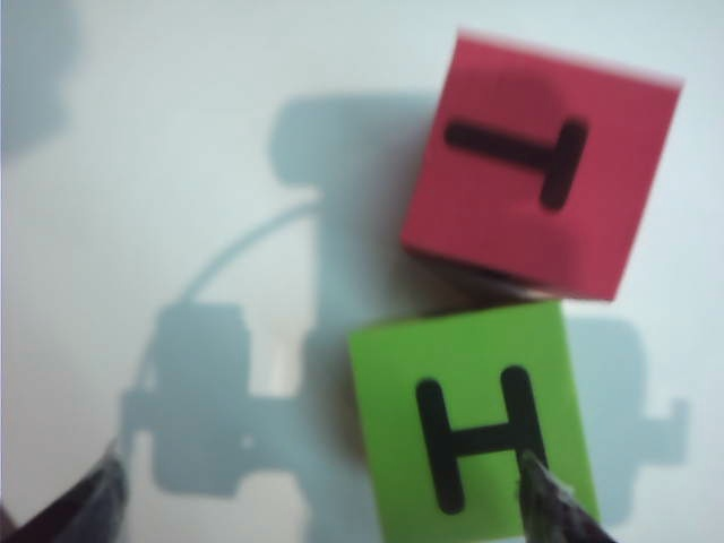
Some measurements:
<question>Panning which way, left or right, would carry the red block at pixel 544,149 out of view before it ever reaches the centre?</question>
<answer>left</answer>
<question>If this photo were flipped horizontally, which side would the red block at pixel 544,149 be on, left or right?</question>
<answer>left</answer>
